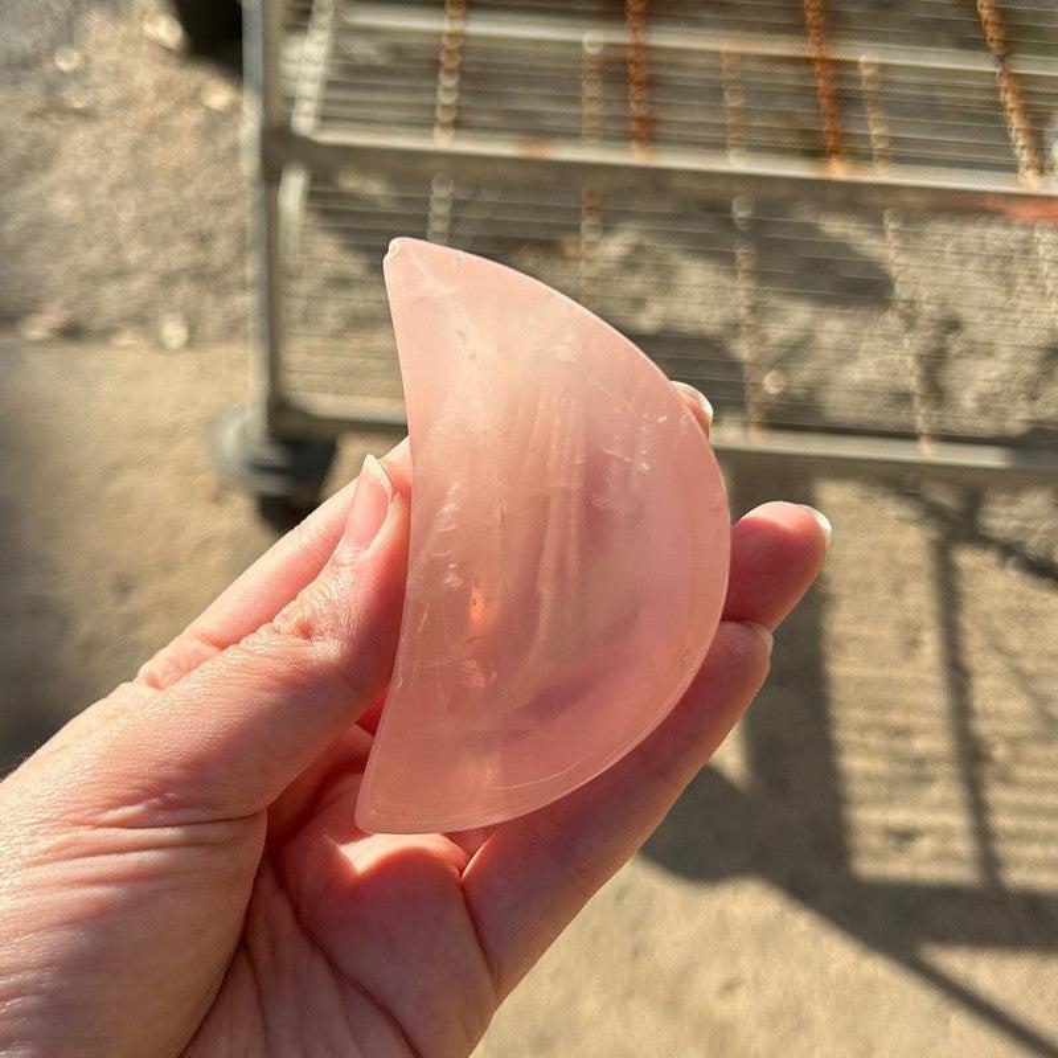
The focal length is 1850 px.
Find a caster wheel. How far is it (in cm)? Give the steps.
Pixel: (270, 464)
Edges: (216, 426), (318, 499)
Size in the image = √((318 − 216)² + (499 − 426)²) = 125 px
Actual size ≈ 10.0 cm
Distance = focal length × actual size / size in the image = 1850 × 10.0 / 125 = 148.0 cm
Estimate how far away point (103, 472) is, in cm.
154.6
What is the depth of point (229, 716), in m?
0.875
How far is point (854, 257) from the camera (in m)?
1.740
